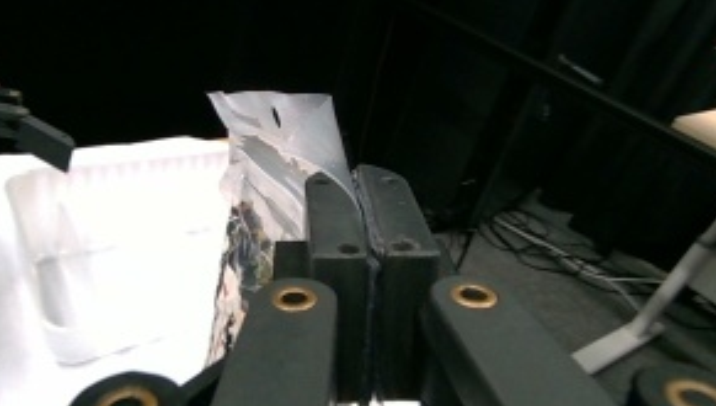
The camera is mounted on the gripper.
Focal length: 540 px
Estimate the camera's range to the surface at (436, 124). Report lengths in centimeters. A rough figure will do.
180 centimeters
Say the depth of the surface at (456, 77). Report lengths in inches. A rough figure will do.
67 inches
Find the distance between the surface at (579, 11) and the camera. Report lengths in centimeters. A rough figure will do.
157 centimeters
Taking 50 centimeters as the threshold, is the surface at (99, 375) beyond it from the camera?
Nope
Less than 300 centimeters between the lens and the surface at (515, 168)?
Yep
